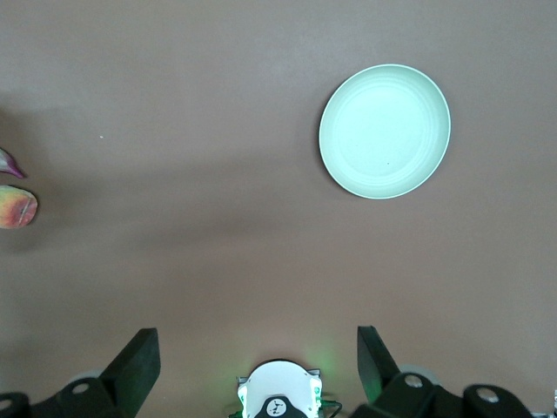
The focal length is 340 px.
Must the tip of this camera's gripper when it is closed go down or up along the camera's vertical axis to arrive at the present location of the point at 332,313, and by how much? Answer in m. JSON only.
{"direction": "down", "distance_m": 0.156}

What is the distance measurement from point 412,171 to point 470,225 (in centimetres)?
16.7

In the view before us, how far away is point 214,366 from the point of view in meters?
0.74

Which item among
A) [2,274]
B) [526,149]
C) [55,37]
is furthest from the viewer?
[2,274]

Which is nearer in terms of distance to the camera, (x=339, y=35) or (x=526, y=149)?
(x=339, y=35)

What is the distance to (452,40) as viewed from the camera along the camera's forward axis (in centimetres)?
54.2

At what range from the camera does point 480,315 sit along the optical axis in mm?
708

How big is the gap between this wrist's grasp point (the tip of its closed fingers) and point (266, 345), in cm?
60.8

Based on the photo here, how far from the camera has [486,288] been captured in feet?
2.26

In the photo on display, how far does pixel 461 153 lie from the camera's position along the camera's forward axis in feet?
1.97

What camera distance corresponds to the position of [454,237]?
65.1cm

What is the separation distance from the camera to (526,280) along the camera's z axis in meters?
0.68

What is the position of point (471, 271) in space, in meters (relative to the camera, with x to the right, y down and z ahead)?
(0.385, 0.123, 0.674)

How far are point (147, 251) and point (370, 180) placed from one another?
0.44 metres

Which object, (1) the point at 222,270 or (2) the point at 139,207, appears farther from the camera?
(1) the point at 222,270

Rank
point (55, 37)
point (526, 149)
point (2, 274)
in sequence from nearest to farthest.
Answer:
point (55, 37) < point (526, 149) < point (2, 274)

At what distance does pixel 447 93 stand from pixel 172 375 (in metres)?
0.80

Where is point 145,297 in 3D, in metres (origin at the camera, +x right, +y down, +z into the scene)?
(-0.275, 0.178, 0.685)

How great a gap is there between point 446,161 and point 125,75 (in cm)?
57.5

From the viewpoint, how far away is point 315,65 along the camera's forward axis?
1.813 ft

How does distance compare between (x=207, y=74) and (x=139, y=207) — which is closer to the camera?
(x=207, y=74)

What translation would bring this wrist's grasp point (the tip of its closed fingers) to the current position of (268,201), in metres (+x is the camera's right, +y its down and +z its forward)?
(-0.011, -0.076, 0.461)

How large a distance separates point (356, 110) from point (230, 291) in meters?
0.42

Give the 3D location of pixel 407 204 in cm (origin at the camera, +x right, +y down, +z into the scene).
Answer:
(23.8, -1.2, 62.9)

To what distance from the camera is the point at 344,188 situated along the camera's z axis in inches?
24.33

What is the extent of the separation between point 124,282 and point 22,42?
1.471 ft

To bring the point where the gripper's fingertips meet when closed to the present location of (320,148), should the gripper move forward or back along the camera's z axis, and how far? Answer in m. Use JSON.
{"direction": "forward", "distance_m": 0.409}
